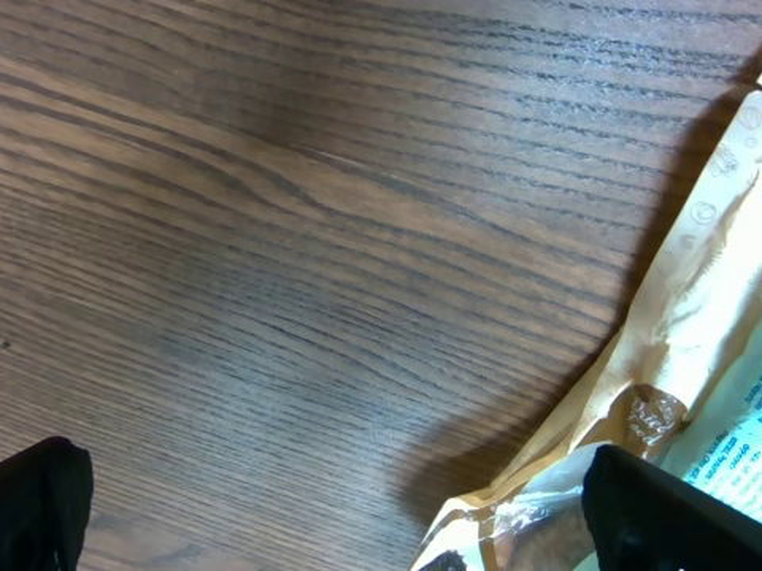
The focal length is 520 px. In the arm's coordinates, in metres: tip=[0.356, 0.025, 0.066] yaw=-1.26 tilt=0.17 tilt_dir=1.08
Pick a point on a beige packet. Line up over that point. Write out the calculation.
Beige packet: at (754, 227)
Spot straight below the gripper: (357, 318)
Offset right in the image ≈ 0.094 m
Offset up in the image ≈ 0.038 m
Image right, in the arm's axes = (cos(yaw), sin(yaw)) = (cos(-1.26), sin(-1.26)) = (0.306, -0.952)
Image up, in the arm's axes = (-sin(yaw), cos(yaw)) = (0.952, 0.306)
Move = offset right · image right + offset up · image up = 0.094 · (0.306, -0.952) + 0.038 · (0.952, 0.306) = (0.065, -0.078) m
Target = tip + move = (0.356, 0.025) + (0.065, -0.078) = (0.421, -0.053) m
Distance to move = √(0.065² + (-0.078)²) = 0.102 m
Lined up before moving (within 0.02 m)? 0.102 ≥ 0.02, so no
